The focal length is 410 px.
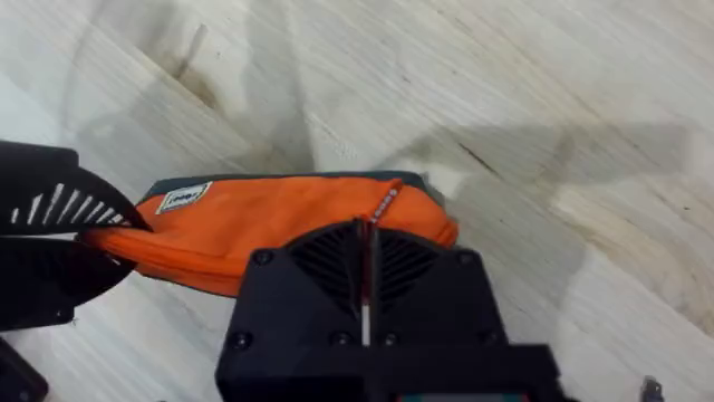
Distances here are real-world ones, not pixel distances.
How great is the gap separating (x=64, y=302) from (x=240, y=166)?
140mm

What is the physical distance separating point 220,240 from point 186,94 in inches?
5.63

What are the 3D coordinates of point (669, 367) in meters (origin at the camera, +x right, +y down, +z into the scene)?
(0.194, 0.109, 0.257)

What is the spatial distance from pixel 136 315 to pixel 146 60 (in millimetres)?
204

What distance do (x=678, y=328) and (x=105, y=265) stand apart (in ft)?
1.125

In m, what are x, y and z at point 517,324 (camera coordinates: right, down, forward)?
(0.104, 0.087, 0.273)

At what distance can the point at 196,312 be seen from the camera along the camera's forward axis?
1.059ft

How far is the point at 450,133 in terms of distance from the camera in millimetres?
271

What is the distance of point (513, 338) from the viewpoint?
0.275 meters

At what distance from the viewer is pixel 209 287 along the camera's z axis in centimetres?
22.8

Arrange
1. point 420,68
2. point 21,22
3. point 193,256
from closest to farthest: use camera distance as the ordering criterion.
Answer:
point 193,256, point 420,68, point 21,22

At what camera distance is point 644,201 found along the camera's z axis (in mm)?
252

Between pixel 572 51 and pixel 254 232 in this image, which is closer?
pixel 254 232

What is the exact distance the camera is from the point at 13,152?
19.1 centimetres

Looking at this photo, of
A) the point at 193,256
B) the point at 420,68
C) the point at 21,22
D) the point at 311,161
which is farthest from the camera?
the point at 21,22

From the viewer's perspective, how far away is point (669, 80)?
0.798 ft

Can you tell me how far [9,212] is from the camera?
0.622 feet

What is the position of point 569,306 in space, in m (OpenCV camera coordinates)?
(0.135, 0.073, 0.266)

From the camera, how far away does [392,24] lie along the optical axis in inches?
10.74

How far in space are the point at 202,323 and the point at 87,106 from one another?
7.70 inches

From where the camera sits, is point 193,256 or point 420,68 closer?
point 193,256

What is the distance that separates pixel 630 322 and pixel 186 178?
1.035ft

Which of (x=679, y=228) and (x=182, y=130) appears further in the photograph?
(x=182, y=130)
